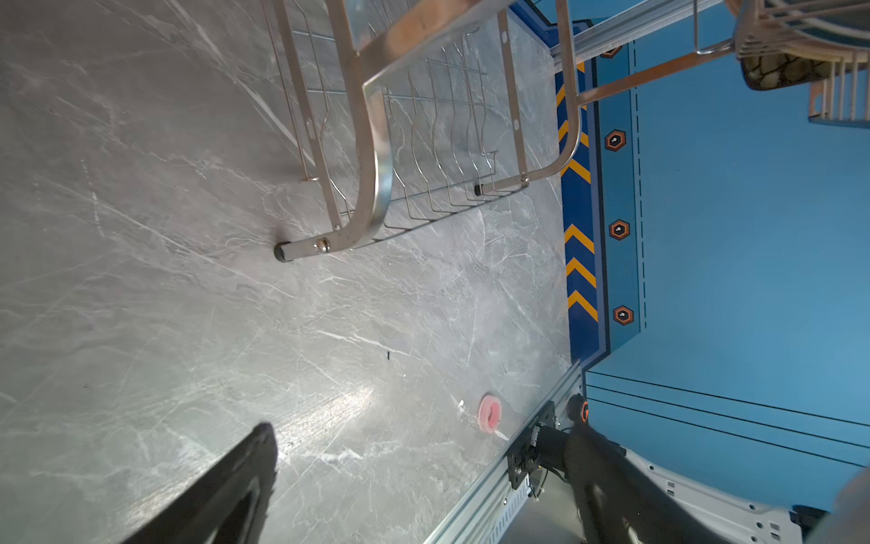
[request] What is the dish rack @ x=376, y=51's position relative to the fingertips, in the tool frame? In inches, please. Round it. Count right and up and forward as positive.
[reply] (-1, 4, 3)
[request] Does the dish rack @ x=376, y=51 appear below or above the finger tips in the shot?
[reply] above
